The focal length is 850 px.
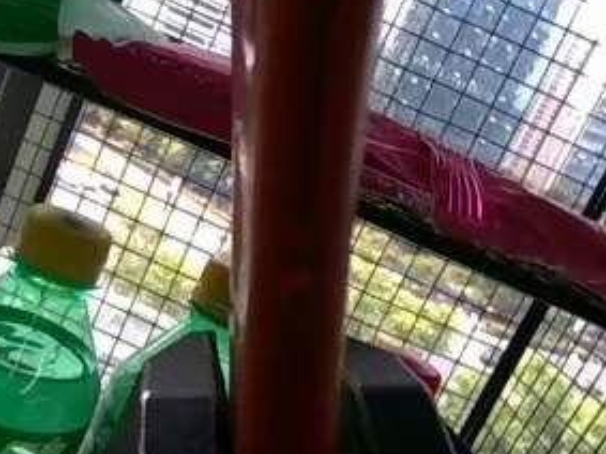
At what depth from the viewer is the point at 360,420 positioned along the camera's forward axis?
7.2 centimetres

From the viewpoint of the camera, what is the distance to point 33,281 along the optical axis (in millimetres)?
265

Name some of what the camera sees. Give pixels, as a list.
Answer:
- red bottle opener [305, 195]

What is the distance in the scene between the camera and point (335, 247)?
0.188ft

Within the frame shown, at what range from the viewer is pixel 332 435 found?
0.062 metres

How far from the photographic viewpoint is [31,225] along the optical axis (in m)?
0.264

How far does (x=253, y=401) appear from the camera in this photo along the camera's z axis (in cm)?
5.9

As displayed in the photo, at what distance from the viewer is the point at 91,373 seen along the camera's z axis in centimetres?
27.6
